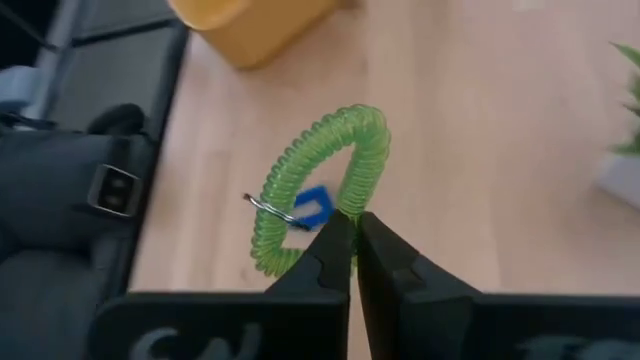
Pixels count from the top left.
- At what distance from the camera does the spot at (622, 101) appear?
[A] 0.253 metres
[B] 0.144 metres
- [A] 0.253 metres
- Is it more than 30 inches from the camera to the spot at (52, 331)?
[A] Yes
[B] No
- [B] No
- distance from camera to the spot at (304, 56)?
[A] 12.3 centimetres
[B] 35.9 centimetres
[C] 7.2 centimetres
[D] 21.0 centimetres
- [B] 35.9 centimetres
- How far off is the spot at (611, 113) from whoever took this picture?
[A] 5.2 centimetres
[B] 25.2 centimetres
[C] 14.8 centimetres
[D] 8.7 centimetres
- [B] 25.2 centimetres
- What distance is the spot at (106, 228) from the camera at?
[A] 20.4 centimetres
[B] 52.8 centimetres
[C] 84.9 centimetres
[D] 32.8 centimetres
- [D] 32.8 centimetres
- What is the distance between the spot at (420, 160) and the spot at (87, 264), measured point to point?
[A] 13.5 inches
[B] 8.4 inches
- [A] 13.5 inches
